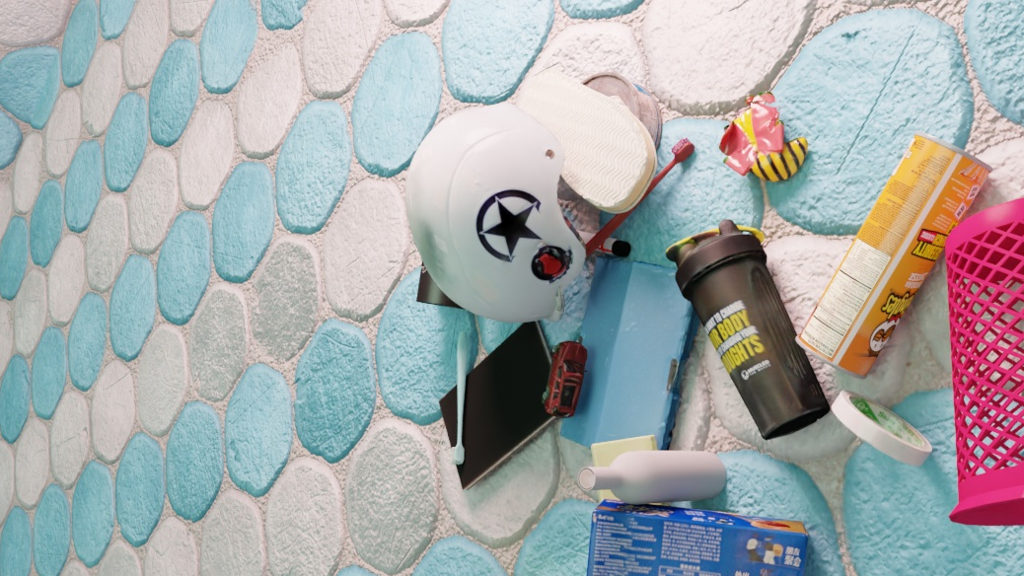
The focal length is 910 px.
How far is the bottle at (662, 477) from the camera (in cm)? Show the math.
Edges: (578, 480), (726, 474)
True size across the line of sight ≈ 14.7 cm
Apparent size = √((726 - 578)² + (480 - 474)²) = 148 px
Depth = focal length · true size / apparent size = 910 · 14.7 / 148 = 90.4 cm
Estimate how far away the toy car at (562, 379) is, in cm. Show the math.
Edges: (572, 340), (559, 417)
True size across the line of sight ≈ 9.1 cm
Apparent size = √((572 - 559)² + (417 - 340)²) = 78 px
Depth = focal length · true size / apparent size = 910 · 9.1 / 78 = 106.2 cm
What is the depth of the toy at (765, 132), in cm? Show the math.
Edges: (746, 99), (797, 170)
True size across the line of sight ≈ 9.1 cm
Apparent size = √((797 - 746)² + (170 - 99)²) = 87 px
Depth = focal length · true size / apparent size = 910 · 9.1 / 87 = 95.2 cm
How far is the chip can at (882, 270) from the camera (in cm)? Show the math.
Edges: (956, 147), (829, 362)
True size across the line of sight ≈ 22.8 cm
Apparent size = √((956 - 829)² + (362 - 147)²) = 250 px
Depth = focal length · true size / apparent size = 910 · 22.8 / 250 = 83.0 cm
